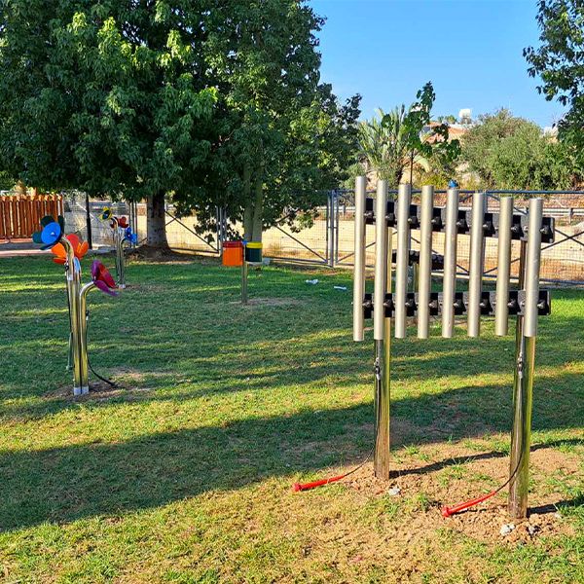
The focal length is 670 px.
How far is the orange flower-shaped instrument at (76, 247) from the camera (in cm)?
571.9
